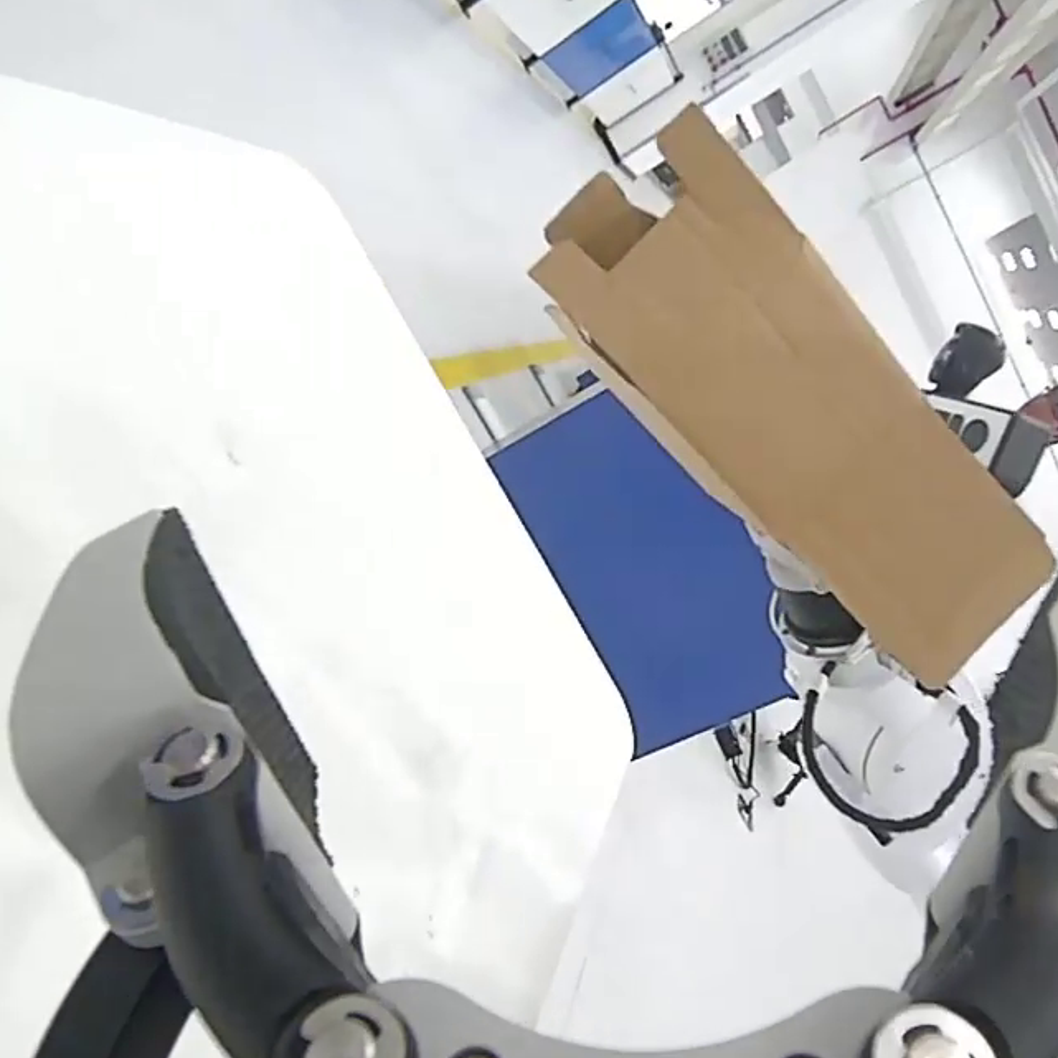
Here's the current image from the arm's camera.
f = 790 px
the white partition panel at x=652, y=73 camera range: 640.4 centimeters
